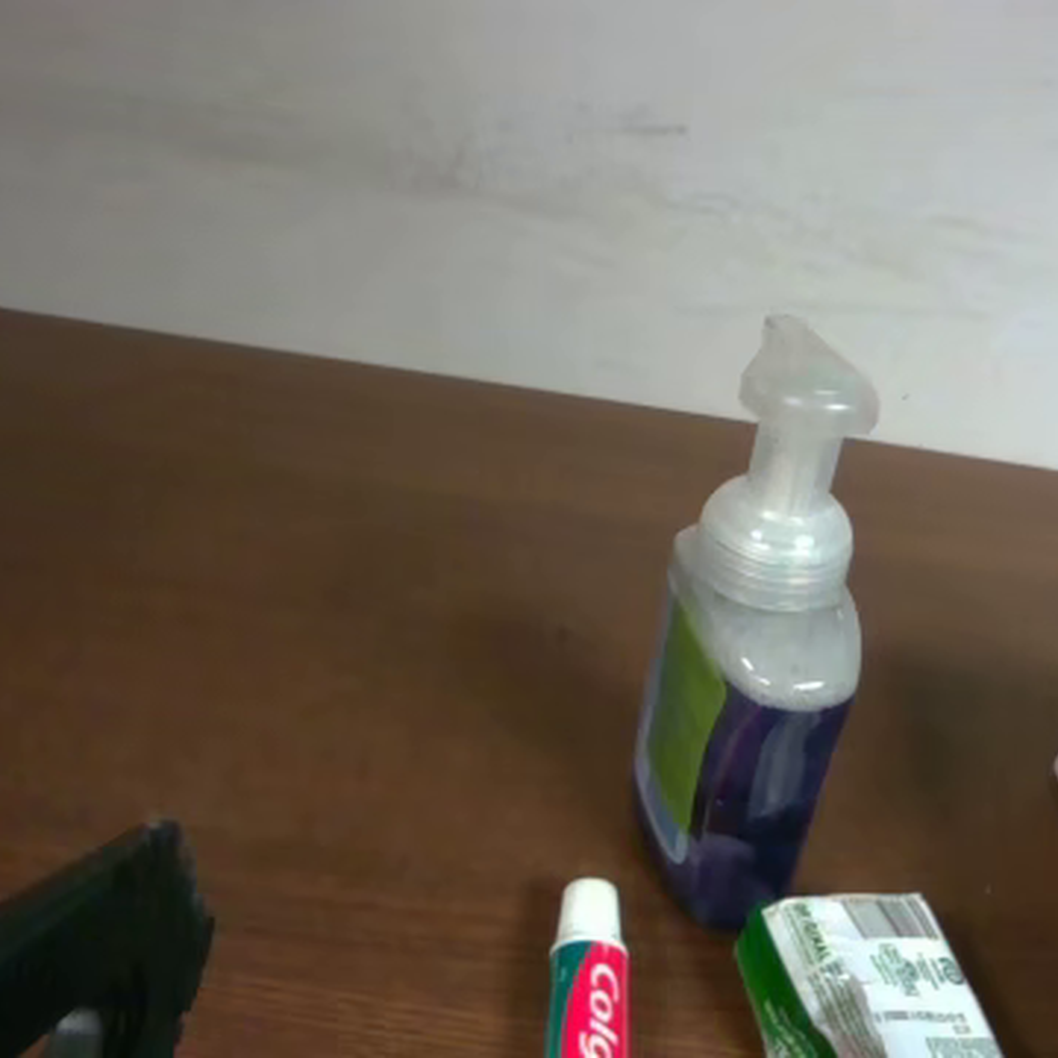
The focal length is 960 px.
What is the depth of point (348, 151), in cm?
56.0
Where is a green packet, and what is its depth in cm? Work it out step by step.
Location: (859, 988)
Opposite edges: (745, 975), (962, 975)
Apparent span = 962 - 745 = 217 px
Actual span ≈ 5.7 cm
Depth = focal length · actual span / apparent span = 960 · 5.7 / 217 = 25.2 cm
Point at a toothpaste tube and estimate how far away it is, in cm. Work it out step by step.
Location: (586, 953)
Opposite edges: (551, 968), (627, 968)
Apparent span = 627 - 551 = 76 px
Actual span ≈ 2.0 cm
Depth = focal length · actual span / apparent span = 960 · 2.0 / 76 = 25.3 cm
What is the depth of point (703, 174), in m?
0.556
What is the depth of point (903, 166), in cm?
54.8
